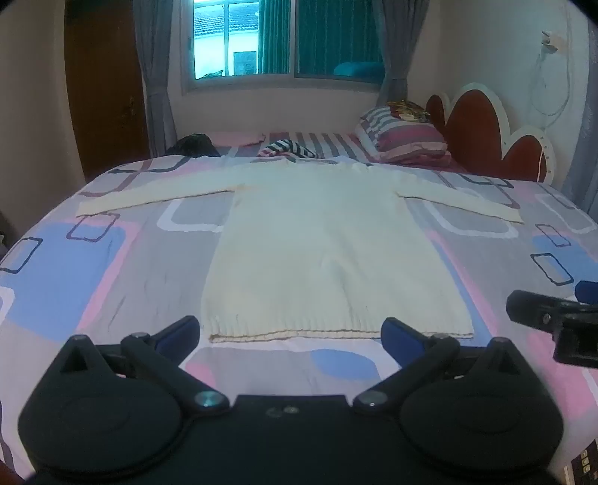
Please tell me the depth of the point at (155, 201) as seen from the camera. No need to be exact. 2 ft.
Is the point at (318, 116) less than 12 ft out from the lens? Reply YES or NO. YES.
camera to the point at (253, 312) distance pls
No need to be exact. 1 ft.
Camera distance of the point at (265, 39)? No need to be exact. 6 ft.
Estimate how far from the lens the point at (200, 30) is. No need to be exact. 5 ft.
